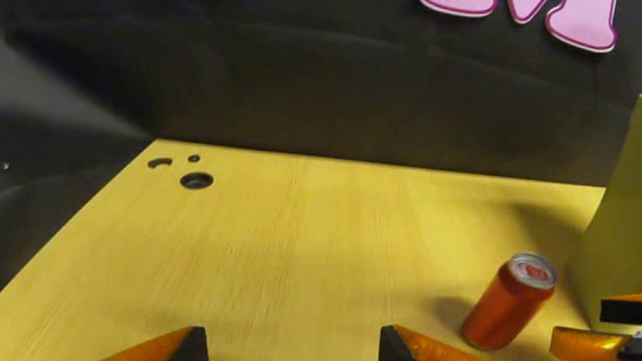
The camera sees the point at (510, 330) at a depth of 29.9 cm.
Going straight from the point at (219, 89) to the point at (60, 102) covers 29.2 cm.
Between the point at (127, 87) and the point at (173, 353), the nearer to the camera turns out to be the point at (173, 353).
